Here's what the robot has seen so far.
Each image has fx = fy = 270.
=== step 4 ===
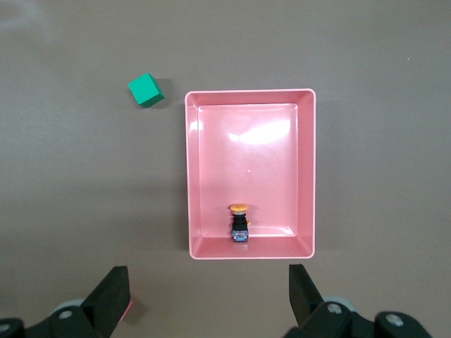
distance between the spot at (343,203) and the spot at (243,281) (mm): 291
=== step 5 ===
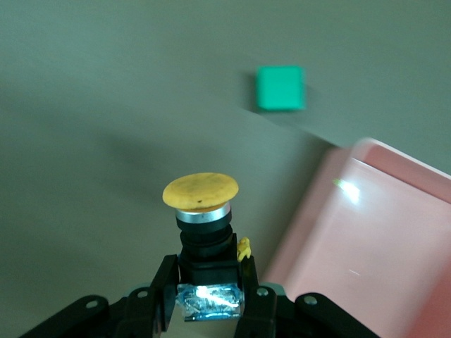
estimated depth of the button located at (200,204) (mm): 136
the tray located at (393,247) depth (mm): 387
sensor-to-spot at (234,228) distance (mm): 384
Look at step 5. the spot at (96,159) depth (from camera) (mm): 375
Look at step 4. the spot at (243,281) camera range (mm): 633
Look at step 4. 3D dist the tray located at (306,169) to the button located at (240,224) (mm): 184
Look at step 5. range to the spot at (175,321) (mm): 398
